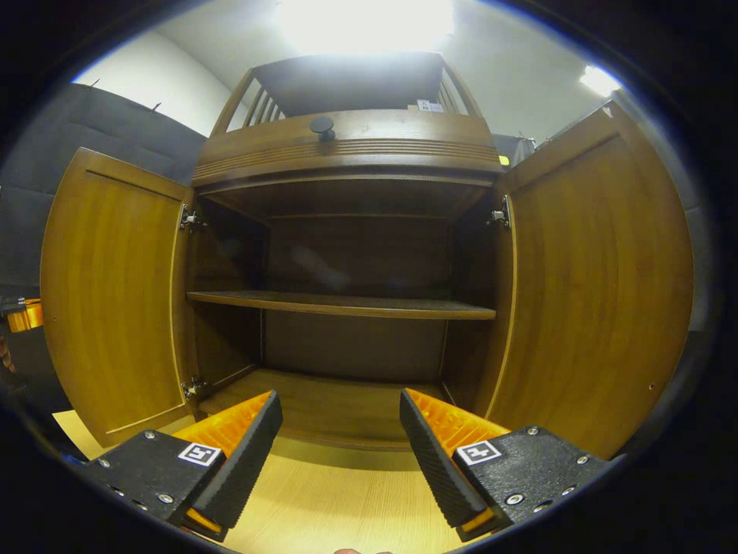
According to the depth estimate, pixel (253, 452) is 75 millimeters from the camera.
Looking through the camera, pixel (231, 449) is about 66 millimeters away.
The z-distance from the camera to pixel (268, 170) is 228 millimeters.
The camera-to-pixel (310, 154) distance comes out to 225 millimeters.
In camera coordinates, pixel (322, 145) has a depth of 225 millimeters.
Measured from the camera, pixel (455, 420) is 98 millimeters away.
